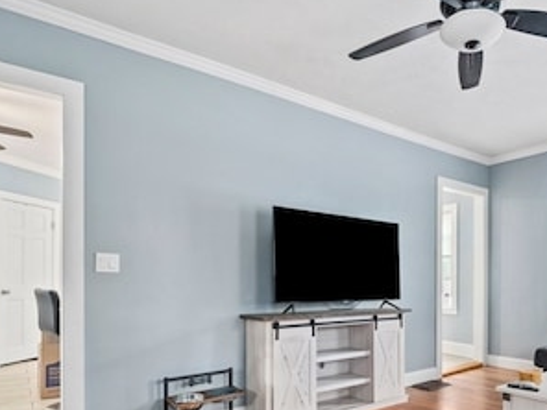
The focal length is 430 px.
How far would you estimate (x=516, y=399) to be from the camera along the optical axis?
192cm

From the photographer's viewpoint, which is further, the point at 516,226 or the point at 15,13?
the point at 516,226

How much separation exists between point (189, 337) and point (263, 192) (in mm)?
1216

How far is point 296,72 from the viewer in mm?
3547

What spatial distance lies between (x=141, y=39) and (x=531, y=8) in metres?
2.44

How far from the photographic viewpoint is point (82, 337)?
2918 millimetres

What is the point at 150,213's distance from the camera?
3.24 meters

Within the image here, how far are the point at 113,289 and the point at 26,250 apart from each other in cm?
434

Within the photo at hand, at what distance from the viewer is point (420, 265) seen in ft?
14.4

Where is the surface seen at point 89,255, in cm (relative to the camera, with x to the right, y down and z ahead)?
(-103, 35, 303)

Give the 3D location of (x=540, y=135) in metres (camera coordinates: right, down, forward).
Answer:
(2.86, -0.78, 4.26)

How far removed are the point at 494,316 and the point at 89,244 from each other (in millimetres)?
4283

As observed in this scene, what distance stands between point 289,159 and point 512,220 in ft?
9.48

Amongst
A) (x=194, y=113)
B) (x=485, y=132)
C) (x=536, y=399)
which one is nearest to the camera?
(x=536, y=399)

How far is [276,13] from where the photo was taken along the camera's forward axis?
2.85 metres

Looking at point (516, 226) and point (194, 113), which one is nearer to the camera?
point (194, 113)

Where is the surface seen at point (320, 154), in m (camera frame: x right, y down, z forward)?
(0.46, -0.42, 3.95)

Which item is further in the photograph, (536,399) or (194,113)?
(194,113)

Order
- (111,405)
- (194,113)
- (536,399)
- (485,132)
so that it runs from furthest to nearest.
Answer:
(485,132)
(194,113)
(111,405)
(536,399)

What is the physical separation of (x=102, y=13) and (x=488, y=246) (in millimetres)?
4312

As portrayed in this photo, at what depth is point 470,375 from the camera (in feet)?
14.1

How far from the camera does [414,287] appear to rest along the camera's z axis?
14.2 ft

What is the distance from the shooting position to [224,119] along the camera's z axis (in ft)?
11.7
